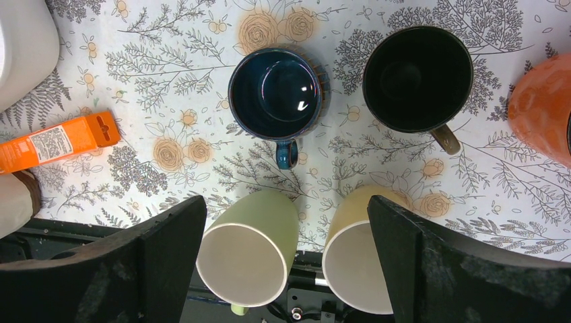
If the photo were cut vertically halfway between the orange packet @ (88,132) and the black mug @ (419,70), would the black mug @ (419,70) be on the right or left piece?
right

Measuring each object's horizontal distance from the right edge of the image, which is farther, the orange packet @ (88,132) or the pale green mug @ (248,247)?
the orange packet

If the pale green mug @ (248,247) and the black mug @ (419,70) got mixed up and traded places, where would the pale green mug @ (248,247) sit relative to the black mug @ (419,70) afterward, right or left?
right

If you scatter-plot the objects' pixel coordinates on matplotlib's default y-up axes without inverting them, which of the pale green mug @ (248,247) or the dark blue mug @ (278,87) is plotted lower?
the dark blue mug

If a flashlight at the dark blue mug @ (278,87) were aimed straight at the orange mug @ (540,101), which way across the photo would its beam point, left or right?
right

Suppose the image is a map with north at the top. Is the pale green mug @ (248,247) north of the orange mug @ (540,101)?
no

